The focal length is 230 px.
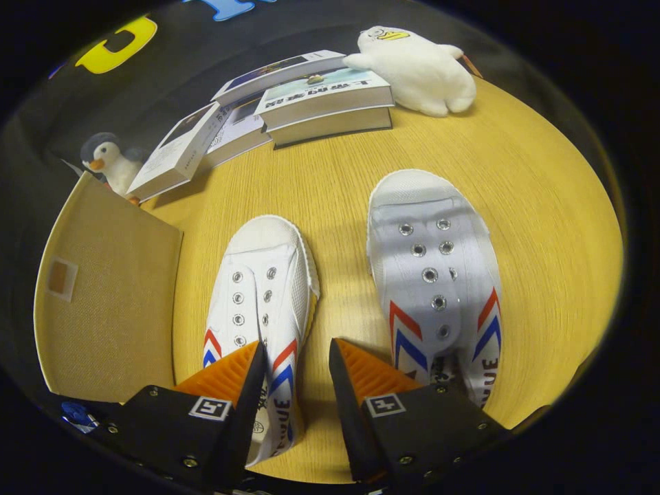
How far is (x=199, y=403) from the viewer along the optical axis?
0.054 meters

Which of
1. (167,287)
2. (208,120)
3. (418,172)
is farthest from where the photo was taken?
(208,120)

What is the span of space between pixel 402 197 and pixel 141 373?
1.048 ft

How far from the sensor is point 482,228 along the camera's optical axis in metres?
0.131

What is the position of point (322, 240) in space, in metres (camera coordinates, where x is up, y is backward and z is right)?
(0.007, -0.212, -0.007)

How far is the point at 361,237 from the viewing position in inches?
7.99

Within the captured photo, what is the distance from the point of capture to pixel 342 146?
256 mm

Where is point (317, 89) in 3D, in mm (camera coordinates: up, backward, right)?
(234, -221, -5)

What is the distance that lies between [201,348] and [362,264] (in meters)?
0.203

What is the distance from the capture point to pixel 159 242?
229 millimetres

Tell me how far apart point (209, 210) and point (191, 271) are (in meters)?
0.103

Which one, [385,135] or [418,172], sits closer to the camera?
[418,172]

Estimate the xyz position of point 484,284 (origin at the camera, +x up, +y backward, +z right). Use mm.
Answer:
(-24, -112, 95)

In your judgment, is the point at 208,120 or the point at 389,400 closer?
the point at 389,400

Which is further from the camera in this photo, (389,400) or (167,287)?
(167,287)

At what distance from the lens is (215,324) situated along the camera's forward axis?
0.507 ft

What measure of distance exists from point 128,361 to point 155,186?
30.0 centimetres

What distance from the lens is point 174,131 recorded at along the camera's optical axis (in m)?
0.356

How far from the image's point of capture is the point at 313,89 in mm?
223

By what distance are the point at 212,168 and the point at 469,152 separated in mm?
383

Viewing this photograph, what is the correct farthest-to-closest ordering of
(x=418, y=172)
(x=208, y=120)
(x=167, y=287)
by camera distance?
(x=208, y=120) > (x=167, y=287) > (x=418, y=172)

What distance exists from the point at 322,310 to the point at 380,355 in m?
0.067

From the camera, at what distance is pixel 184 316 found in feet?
0.723
